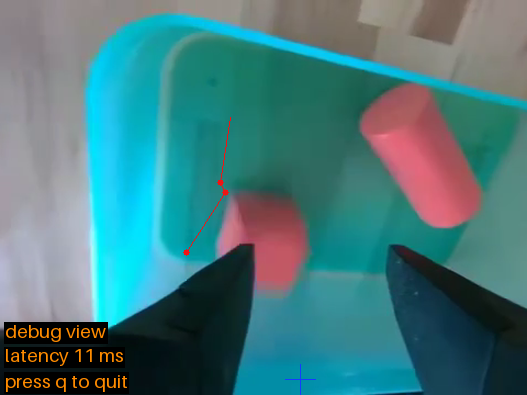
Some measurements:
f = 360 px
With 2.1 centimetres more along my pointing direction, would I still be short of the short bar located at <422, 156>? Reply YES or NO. YES
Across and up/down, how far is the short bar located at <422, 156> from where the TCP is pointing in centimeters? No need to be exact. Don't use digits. right: four centimetres, up: two centimetres
